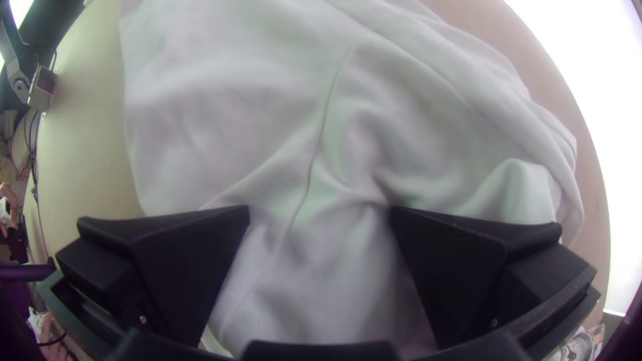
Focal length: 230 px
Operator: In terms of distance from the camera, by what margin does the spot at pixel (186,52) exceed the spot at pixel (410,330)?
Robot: 44 millimetres.
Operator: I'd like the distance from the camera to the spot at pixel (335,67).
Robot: 119 millimetres.
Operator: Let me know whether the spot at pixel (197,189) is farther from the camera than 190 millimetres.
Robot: No.
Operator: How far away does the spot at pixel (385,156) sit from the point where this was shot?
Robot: 109 millimetres.
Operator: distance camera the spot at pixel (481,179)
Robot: 99 millimetres.
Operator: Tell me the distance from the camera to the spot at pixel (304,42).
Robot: 127 millimetres.
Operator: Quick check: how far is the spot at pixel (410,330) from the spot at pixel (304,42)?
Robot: 176 millimetres.
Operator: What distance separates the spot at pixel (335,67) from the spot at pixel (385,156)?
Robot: 54 millimetres.
